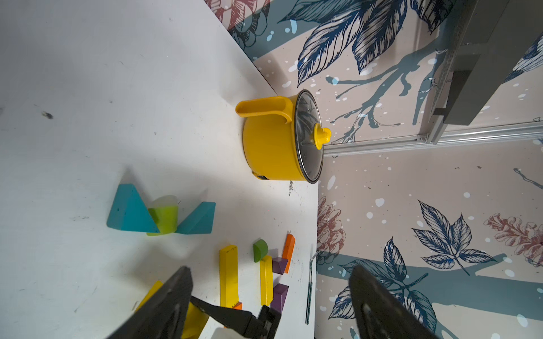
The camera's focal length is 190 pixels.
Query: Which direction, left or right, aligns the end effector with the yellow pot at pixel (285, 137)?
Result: right
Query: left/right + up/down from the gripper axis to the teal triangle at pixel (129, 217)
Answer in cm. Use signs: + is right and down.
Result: [-13.5, 3.5]
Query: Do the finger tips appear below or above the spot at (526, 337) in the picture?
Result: above
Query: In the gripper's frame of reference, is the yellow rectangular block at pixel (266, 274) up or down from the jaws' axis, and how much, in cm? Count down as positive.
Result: 29.5
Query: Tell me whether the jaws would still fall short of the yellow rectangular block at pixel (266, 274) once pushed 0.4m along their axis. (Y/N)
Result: N
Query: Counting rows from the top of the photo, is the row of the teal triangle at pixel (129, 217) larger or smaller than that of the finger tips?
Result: smaller
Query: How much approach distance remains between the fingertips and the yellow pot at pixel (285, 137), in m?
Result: 0.247
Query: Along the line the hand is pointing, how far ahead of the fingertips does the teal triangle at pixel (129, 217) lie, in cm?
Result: 7.9
